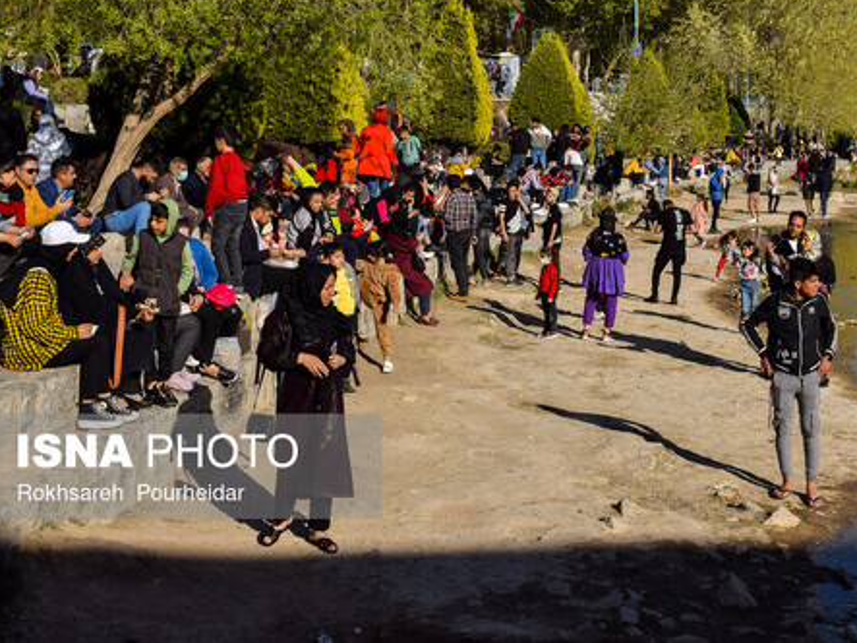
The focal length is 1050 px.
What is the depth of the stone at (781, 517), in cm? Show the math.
Edge pixels: (763, 521), (800, 521)
Real span ≈ 30.7 cm
Apparent span = 800 − 763 = 37 px
Distance = focal length × real span ÷ apparent span = 1050 × 30.7 ÷ 37 = 871.2 cm
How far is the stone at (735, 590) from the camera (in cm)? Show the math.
Edge pixels: (718, 599), (755, 599)
Real span ≈ 25.9 cm
Apparent span = 755 − 718 = 37 px
Distance = focal length × real span ÷ apparent span = 1050 × 25.9 ÷ 37 = 735.0 cm
